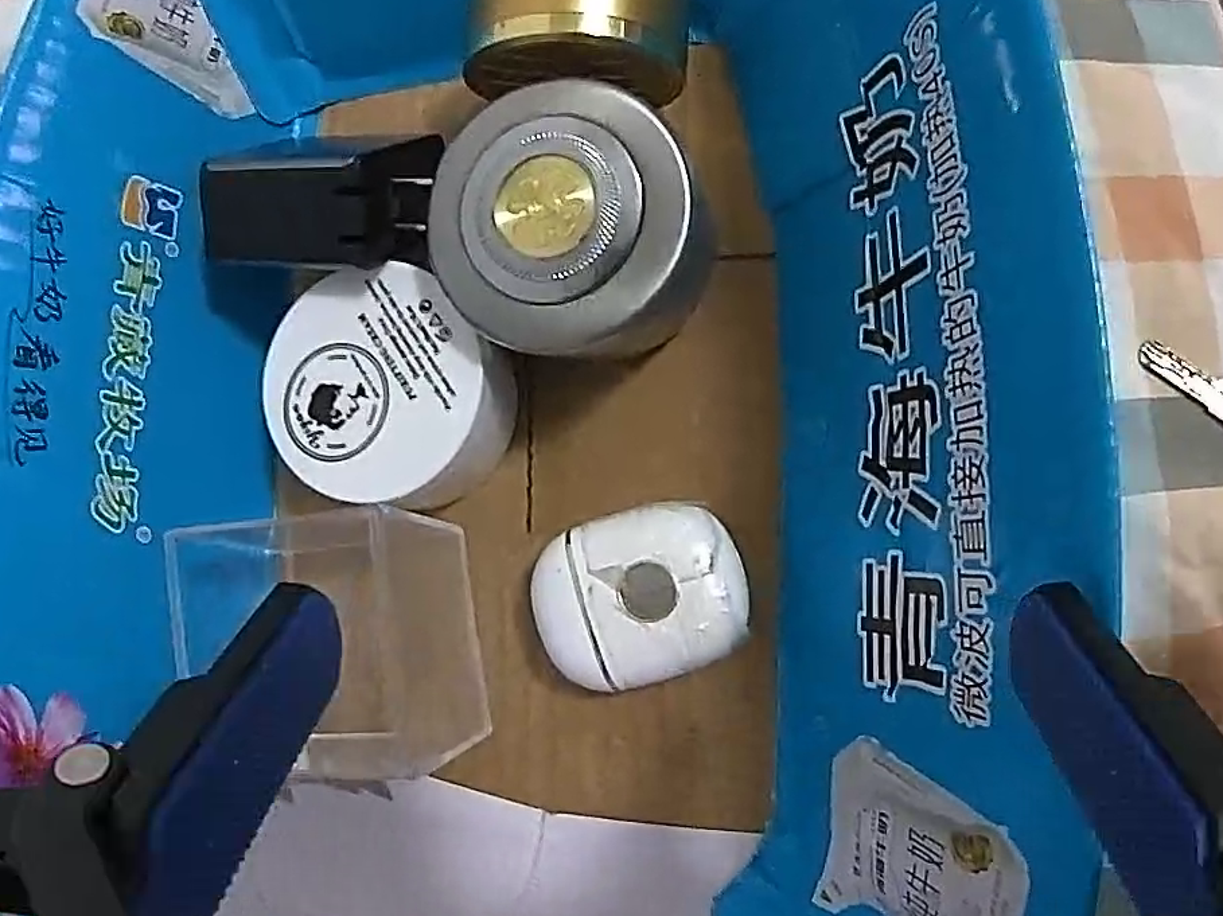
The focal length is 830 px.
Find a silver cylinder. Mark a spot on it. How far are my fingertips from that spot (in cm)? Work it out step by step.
Where the fingertips would meet: at (664, 567), depth ≈ 13.1 cm
Silver cylinder: at (571, 236), depth ≈ 17.9 cm
Ahead = object depth - fingertip depth = 17.9 - 13.1 = 4.8 cm
Right of the fingertips ≈ -2.0 cm
Down from the fingertips ≈ -6.0 cm
Total distance = √(ahead² + right² + down²) = √(4.8² + (-2.0)² + (-6.0)²) = 7.9 cm
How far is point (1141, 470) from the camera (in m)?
0.202
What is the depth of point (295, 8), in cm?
23.1
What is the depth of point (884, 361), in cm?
17.4
